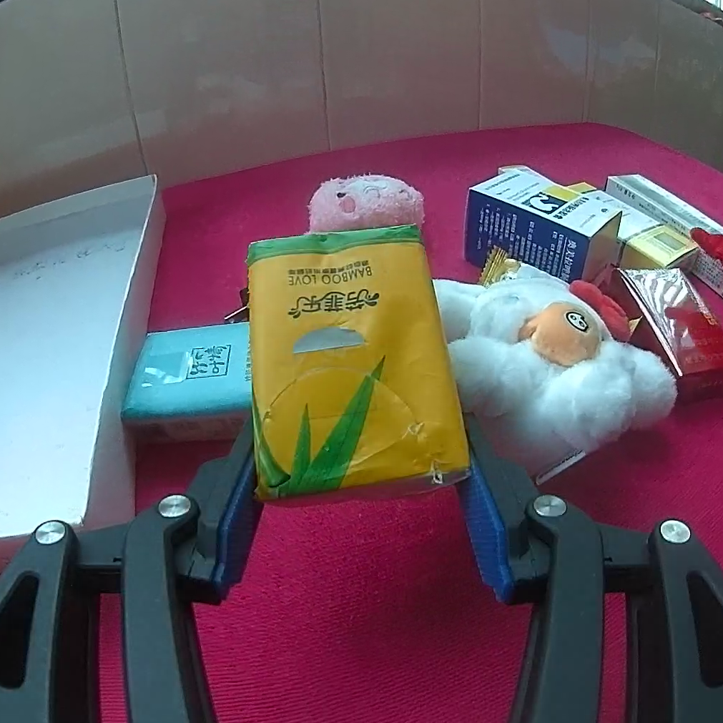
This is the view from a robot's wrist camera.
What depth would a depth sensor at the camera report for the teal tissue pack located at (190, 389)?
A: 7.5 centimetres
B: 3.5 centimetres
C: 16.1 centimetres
C
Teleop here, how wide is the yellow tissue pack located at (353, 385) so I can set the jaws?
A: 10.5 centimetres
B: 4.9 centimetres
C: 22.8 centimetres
B
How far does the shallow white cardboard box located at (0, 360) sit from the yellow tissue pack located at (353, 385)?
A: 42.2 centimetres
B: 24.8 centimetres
B
